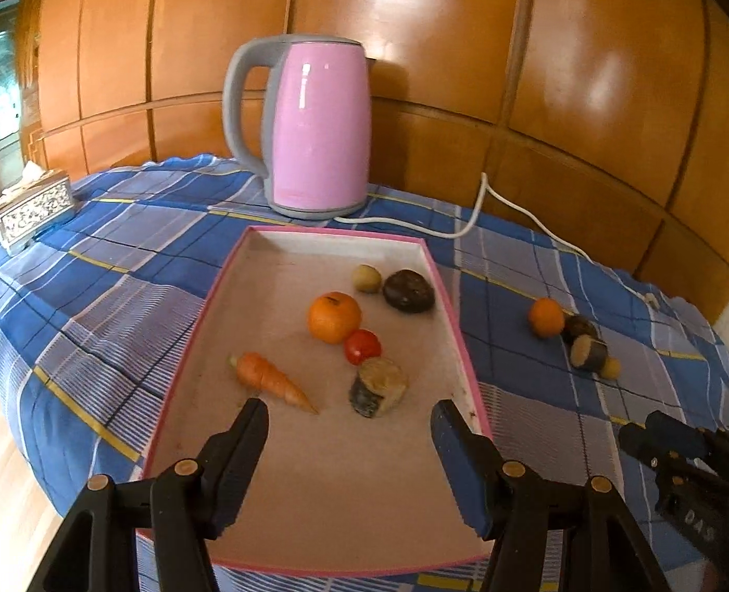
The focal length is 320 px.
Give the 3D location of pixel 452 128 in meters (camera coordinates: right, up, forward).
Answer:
(0.150, 0.284, 0.476)

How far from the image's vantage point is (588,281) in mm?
410

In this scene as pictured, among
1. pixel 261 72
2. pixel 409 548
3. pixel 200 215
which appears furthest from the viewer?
pixel 261 72

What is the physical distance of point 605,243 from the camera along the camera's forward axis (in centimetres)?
49.2

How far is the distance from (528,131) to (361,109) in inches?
11.60

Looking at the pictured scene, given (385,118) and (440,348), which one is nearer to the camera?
(440,348)

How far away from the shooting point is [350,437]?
185mm

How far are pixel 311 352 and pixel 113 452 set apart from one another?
165mm

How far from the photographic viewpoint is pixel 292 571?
98 millimetres

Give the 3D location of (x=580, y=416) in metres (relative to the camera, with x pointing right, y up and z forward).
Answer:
(0.194, -0.102, 0.223)

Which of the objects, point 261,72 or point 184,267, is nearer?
point 184,267

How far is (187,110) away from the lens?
552 mm

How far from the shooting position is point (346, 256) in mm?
341

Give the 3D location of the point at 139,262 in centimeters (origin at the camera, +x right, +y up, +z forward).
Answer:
(-26.2, 4.4, 30.8)

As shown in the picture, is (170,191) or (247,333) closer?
(247,333)

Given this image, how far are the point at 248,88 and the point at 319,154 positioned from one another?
0.317 metres

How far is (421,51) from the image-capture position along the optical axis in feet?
1.339

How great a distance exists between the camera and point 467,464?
7.7 cm

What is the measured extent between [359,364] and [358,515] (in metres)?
0.102

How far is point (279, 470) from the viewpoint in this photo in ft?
0.527

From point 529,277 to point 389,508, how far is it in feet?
1.143

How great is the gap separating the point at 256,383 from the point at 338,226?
0.255 meters

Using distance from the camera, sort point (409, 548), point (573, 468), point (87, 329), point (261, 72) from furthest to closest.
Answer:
point (261, 72) > point (87, 329) > point (573, 468) > point (409, 548)
